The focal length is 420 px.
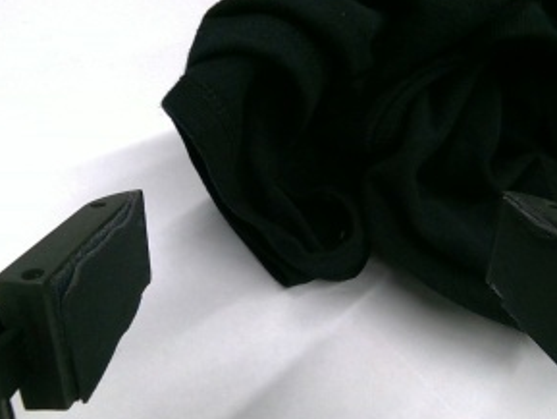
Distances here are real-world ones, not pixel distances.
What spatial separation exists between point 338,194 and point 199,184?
0.072 metres

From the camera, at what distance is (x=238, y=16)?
0.136 meters

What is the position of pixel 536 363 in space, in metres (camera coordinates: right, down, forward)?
(0.121, 0.072, 0.191)

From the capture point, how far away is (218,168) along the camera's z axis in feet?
0.460

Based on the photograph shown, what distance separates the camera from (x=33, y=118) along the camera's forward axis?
0.708 feet

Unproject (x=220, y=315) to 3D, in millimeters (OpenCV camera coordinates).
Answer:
(-23, 43, 171)

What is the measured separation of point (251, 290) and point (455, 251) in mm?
89

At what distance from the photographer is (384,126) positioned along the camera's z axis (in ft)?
0.527

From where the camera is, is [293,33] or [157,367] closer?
[293,33]

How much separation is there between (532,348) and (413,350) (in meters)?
0.066

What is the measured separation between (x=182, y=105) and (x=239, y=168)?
3.2 centimetres

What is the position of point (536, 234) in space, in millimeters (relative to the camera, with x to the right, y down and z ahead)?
(46, 4, 72)

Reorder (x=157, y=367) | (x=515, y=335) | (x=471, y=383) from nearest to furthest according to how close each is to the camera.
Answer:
(x=157, y=367) < (x=471, y=383) < (x=515, y=335)

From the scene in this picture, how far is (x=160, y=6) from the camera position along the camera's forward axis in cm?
31.8

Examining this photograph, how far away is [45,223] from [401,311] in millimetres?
162

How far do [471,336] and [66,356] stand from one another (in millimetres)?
180

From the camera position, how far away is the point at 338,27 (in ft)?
0.431

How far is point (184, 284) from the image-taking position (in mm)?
176

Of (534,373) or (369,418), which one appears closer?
(369,418)

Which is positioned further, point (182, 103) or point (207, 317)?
point (207, 317)

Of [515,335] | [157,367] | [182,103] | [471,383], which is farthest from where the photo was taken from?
[515,335]

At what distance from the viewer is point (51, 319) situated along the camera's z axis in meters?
0.063

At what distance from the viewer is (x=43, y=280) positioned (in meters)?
0.062
